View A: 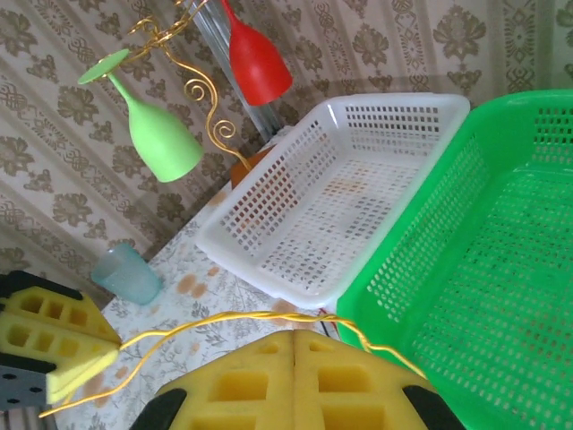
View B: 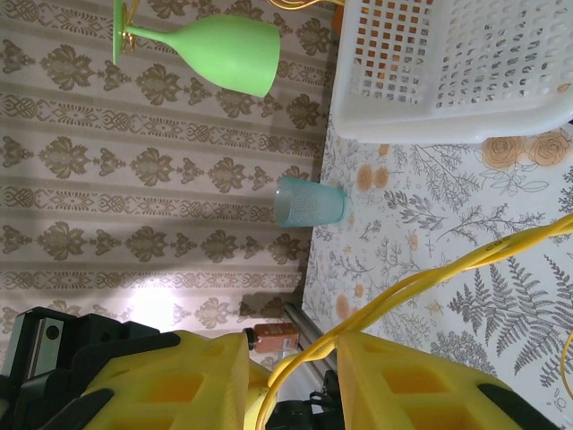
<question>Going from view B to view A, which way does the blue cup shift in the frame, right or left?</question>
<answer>left</answer>
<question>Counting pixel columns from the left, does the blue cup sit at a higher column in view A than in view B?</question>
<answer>no</answer>
